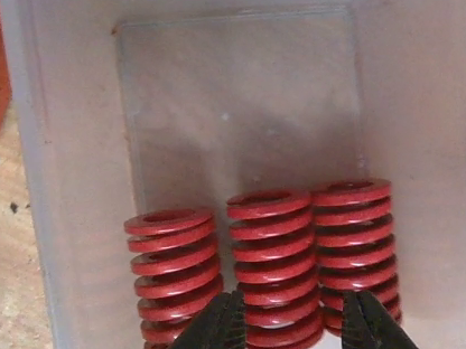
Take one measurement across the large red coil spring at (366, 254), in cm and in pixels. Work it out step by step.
True size ~ 2.6 cm
Endpoints: (317, 259), (393, 252)
Size in pixels = sqrt((393 - 317)**2 + (259 - 252)**2) = 76 px
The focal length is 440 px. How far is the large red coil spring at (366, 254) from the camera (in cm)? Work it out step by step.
Distance from the camera = focal length * true size / size in pixels = 440 * 2.6 / 76 = 15.1 cm
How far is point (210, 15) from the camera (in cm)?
16.2
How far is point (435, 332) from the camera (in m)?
0.137
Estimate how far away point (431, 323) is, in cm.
13.8
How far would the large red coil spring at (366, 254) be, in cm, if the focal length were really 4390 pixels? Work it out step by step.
Distance from the camera = focal length * true size / size in pixels = 4390 * 2.6 / 76 = 150.2 cm
